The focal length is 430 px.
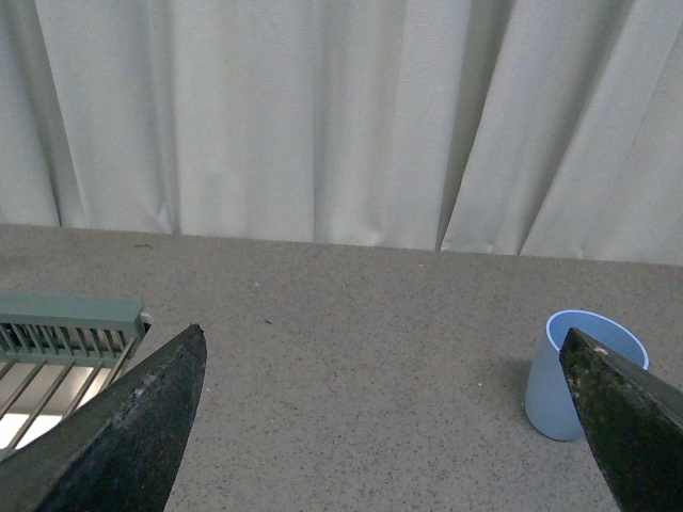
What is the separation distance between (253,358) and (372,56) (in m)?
0.38

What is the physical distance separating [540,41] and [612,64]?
8.9 centimetres

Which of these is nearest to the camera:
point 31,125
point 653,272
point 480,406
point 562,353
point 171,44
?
point 562,353

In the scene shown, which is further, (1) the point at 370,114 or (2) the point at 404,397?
(1) the point at 370,114

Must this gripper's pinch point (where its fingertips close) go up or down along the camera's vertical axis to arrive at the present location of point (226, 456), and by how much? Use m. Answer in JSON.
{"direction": "down", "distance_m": 0.145}

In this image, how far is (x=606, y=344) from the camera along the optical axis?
37.9 centimetres

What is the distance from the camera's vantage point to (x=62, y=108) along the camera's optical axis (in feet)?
1.82

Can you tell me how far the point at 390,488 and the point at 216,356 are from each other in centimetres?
22.3

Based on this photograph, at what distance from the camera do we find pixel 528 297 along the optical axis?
0.58 metres

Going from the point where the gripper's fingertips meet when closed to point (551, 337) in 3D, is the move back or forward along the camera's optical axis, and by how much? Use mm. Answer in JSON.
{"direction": "forward", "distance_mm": 259}

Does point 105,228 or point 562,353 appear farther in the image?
point 105,228

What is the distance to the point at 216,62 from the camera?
523 mm

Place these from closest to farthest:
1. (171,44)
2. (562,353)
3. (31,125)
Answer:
(562,353) < (171,44) < (31,125)

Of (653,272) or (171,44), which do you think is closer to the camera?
(171,44)

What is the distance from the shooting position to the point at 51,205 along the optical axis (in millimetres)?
655

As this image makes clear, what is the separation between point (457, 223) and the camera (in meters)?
0.63

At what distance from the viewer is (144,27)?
522 millimetres

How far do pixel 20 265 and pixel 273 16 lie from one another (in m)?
0.47

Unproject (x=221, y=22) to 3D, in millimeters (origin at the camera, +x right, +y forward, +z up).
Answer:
(-142, 501, 284)

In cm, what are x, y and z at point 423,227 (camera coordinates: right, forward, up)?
(12.2, 63.8, 5.2)

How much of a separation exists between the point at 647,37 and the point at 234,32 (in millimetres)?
477

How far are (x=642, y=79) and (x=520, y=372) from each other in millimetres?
380

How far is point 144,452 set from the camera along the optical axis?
0.245 feet

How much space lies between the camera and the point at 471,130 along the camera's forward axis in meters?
0.57

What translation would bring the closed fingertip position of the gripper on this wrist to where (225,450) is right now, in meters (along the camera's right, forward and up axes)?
(-0.109, 0.267, -0.142)

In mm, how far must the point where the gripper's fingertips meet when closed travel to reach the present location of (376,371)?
366

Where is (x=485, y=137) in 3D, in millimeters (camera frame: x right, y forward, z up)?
(185, 547, 162)
